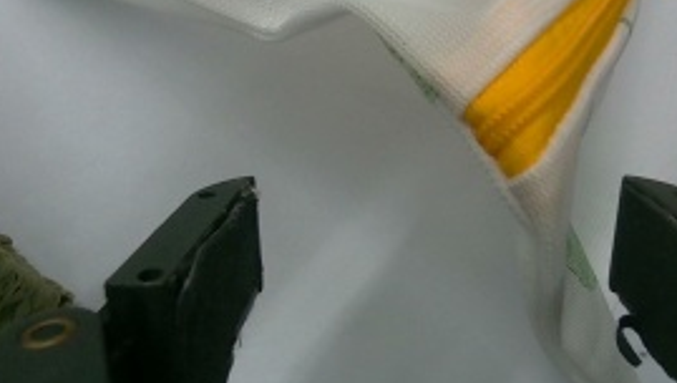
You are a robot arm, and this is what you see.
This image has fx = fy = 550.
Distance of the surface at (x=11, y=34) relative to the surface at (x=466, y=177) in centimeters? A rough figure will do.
A string stretched from the surface at (x=466, y=177) to the surface at (x=11, y=34) would measure 16cm.
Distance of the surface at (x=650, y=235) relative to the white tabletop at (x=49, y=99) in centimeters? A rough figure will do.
A string stretched from the white tabletop at (x=49, y=99) to the surface at (x=650, y=235) would measure 18cm.
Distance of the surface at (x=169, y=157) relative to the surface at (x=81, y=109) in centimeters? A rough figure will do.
A string stretched from the surface at (x=81, y=109) to the surface at (x=169, y=157) would measure 4cm.
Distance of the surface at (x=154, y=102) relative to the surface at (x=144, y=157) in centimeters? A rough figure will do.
A string stretched from the surface at (x=144, y=157) to the surface at (x=154, y=102) would measure 2cm.
